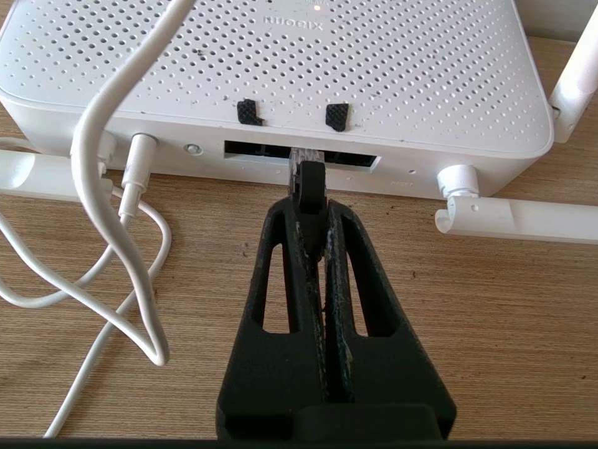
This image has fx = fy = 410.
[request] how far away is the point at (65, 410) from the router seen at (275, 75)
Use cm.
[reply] 13.4 cm
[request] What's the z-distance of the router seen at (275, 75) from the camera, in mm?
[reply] 149 mm
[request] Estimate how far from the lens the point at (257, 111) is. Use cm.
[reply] 14.2 cm
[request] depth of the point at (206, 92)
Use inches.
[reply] 5.6 in
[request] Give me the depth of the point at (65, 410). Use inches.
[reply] 4.8 in
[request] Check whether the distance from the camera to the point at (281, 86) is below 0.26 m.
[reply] yes
